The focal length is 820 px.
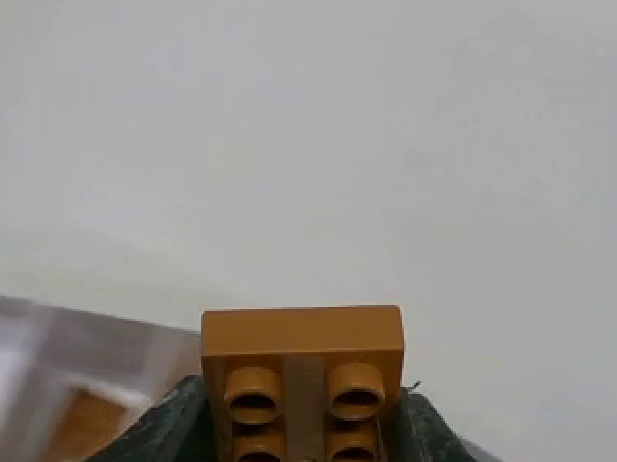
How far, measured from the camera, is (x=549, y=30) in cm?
57.1

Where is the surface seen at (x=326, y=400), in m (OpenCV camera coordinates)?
(0.003, 0.028, 0.131)

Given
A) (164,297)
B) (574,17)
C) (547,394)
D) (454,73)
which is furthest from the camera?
(574,17)

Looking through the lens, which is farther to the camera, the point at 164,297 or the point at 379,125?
the point at 379,125

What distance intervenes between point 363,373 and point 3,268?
1.065 ft

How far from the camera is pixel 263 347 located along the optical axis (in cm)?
12.5

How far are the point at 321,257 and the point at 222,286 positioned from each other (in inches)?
2.32

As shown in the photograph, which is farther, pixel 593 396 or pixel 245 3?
pixel 245 3

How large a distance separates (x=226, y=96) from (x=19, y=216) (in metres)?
0.137

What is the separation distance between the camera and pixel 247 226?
451mm

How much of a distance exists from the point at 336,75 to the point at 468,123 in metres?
0.089

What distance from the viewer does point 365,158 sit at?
1.603ft

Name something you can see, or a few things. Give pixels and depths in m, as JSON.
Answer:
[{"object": "orange-yellow studded brick", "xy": [303, 411], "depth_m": 0.133}]

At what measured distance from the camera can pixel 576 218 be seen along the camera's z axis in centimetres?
51.0

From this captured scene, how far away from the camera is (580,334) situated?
1.558 ft

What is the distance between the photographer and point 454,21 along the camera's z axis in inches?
21.71

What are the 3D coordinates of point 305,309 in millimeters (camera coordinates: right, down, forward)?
(0, 13, 130)

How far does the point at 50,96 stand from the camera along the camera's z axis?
455 mm
